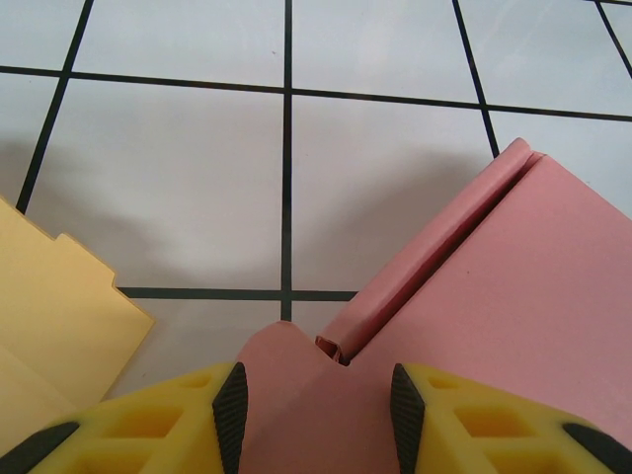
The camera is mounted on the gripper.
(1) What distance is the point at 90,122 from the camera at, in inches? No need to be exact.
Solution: 6 in
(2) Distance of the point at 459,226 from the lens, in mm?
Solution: 118 mm
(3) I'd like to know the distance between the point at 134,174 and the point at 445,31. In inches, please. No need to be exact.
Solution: 7 in
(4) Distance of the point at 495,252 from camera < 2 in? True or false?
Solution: false
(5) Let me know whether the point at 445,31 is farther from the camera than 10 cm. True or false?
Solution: true
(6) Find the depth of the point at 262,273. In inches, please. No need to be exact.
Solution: 6 in
